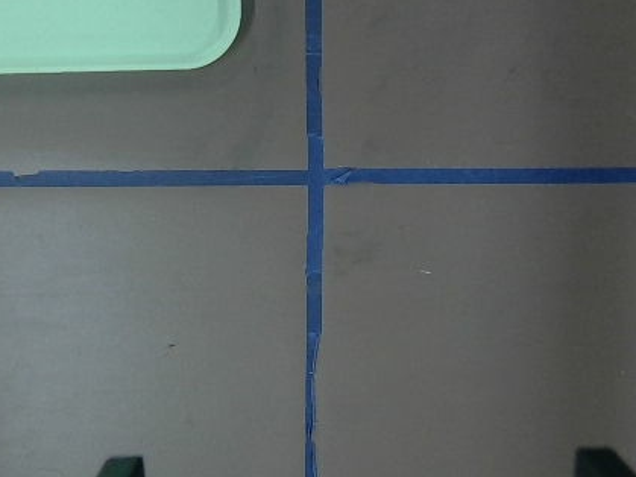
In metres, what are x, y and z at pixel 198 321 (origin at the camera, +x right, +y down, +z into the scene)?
(-0.078, 0.054, 0.458)

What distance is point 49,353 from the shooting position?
45.7 centimetres

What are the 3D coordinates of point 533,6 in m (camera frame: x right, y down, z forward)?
(0.134, -0.144, 0.436)

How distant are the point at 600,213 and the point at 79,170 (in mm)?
334

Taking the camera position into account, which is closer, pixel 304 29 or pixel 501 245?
pixel 304 29

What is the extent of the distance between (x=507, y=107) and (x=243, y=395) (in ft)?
0.83

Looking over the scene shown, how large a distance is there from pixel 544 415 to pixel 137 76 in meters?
0.34

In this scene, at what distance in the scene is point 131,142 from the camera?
43.7 centimetres

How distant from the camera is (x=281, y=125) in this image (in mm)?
440

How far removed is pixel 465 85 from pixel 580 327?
0.580 ft

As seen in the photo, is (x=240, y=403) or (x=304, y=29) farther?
(x=240, y=403)

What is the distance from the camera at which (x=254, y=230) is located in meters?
0.45

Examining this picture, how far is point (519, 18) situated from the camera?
436 mm

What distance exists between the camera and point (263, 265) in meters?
0.45

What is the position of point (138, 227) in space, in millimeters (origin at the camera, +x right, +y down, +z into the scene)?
(-114, -7, 446)

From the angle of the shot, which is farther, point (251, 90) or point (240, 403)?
point (240, 403)

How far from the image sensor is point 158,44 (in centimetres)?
42.6

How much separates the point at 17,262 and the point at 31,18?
0.15m

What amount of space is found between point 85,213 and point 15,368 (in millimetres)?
113

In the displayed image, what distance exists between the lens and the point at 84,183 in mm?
440

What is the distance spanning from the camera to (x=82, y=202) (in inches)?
17.40
